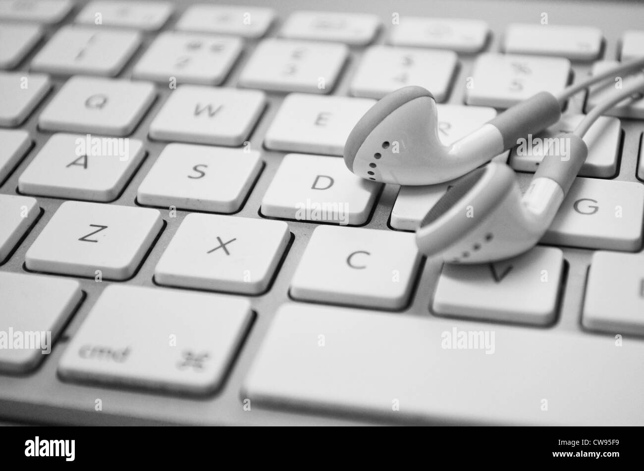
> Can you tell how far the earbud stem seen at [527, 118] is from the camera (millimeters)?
Its depth is about 134 mm.
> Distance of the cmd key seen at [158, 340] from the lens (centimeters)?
It's about 11.7 cm away.
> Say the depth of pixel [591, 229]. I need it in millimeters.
Estimated at 124 mm.
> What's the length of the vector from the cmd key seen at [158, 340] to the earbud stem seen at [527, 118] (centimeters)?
Best guess: 5.4 cm.
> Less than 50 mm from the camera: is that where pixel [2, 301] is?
no
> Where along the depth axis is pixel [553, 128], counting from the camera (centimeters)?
Close to 14.0 cm.
